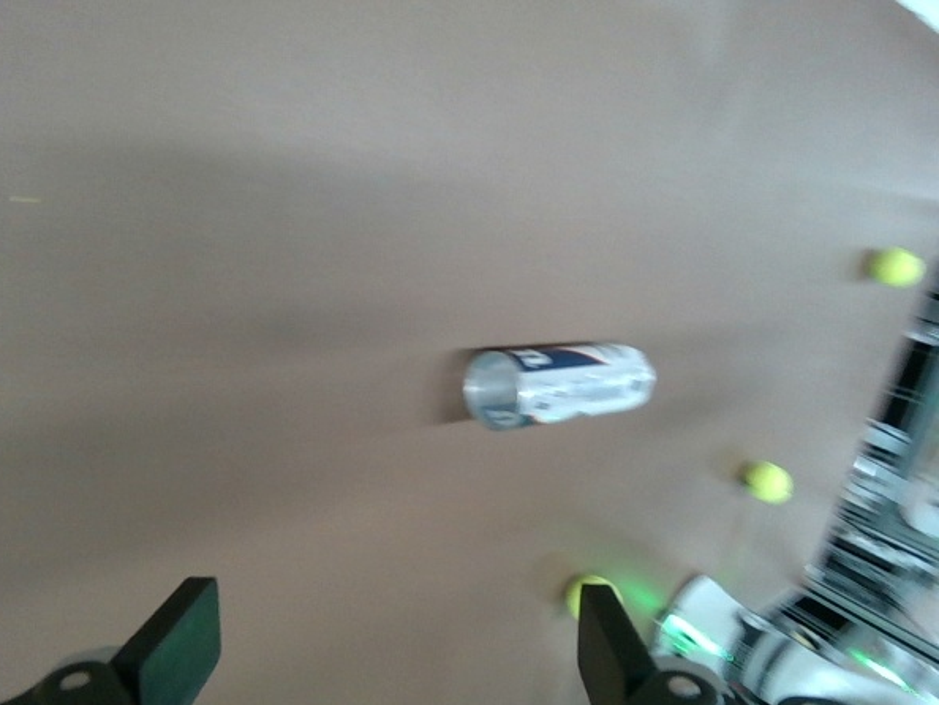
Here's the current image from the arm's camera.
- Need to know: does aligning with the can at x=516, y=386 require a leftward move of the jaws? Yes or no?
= no
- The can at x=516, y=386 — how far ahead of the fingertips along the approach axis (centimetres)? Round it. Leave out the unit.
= 40
